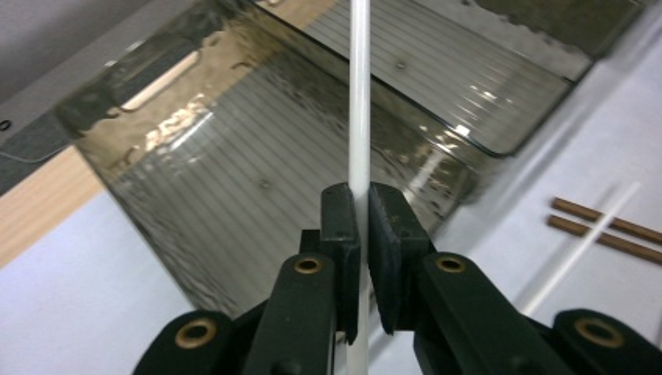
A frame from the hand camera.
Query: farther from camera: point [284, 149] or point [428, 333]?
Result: point [284, 149]
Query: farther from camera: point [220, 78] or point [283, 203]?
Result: point [220, 78]
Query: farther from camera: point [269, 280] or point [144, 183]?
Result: point [144, 183]
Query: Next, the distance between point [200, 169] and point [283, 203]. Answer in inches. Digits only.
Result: 3.3
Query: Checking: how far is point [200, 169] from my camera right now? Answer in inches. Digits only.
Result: 11.5
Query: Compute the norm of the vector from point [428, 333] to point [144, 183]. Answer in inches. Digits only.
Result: 11.5
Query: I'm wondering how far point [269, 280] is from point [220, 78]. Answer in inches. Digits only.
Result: 8.1
